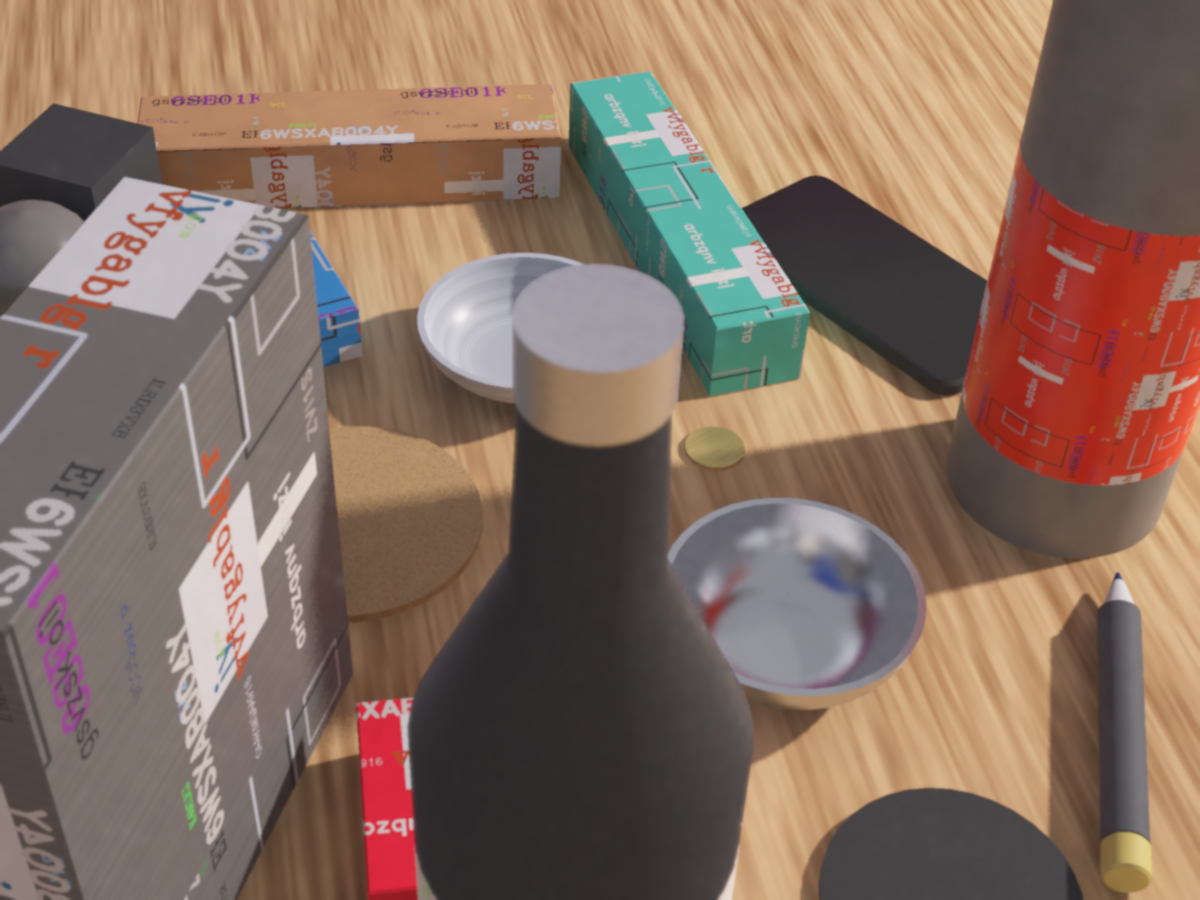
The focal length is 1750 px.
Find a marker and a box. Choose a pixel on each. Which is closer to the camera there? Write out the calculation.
Marker: at (1122, 744), depth ≈ 60.0 cm
Box: at (687, 233), depth ≈ 77.0 cm
Comparison: 60.0 < 77.0
Closer to the camera: marker
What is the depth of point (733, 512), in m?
0.657
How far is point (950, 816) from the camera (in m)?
0.590
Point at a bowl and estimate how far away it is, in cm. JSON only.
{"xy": [802, 599], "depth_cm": 66.0}
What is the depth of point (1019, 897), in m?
0.568
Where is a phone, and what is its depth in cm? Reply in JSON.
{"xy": [874, 278], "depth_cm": 80.0}
